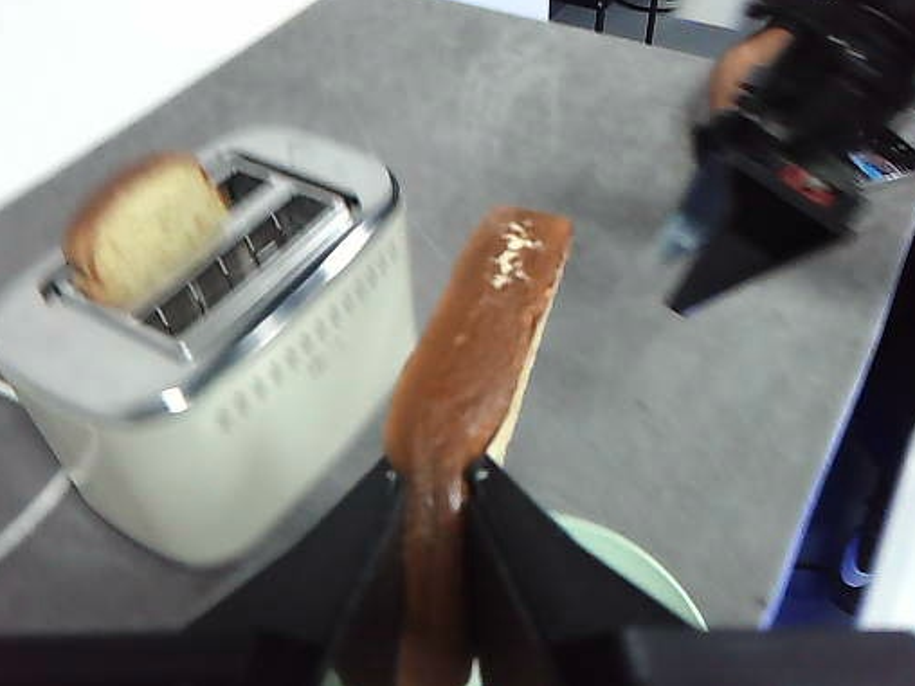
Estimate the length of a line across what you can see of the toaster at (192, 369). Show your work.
Actual span ≈ 25.4 cm
Edge pixels: (60, 460), (404, 226)
Span in the image = sqrt((404 - 60)^2 + (460 - 226)^2) = 416 px
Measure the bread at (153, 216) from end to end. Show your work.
Actual span ≈ 10.2 cm
Edge pixels: (76, 287), (204, 171)
Span in the image = sqrt((204 - 76)^2 + (287 - 171)^2) = 173 px
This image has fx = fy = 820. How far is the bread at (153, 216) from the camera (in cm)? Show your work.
Depth = focal length * actual span / span in the image = 820 * 10.2 / 173 = 48.3 cm
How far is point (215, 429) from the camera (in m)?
0.439
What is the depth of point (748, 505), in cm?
55.4
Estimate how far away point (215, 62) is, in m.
1.027
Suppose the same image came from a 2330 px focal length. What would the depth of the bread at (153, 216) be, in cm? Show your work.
Depth = focal length * actual span / span in the image = 2330 * 10.2 / 173 = 137.4 cm
